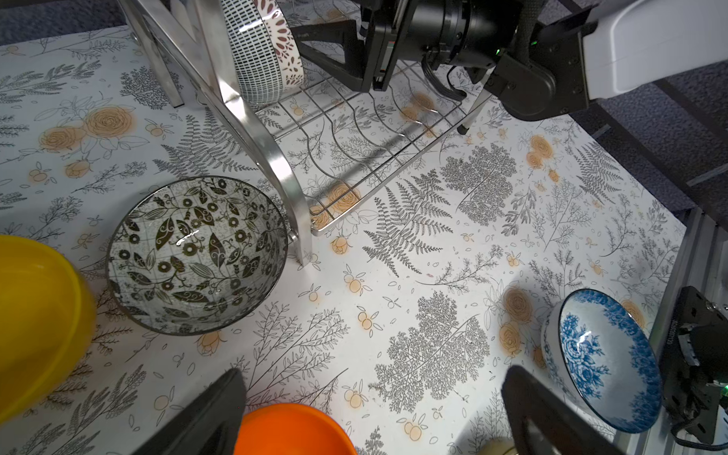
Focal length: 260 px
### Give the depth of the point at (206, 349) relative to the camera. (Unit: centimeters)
22.9 cm from the camera.

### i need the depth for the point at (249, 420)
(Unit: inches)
Close to 6.8 in.

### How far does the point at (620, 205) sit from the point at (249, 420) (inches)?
Roughly 23.6 in in a straight line.

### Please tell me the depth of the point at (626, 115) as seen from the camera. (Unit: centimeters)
The camera is 52.3 cm from the point at (626, 115).

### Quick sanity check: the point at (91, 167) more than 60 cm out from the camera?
no

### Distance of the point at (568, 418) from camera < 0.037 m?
no

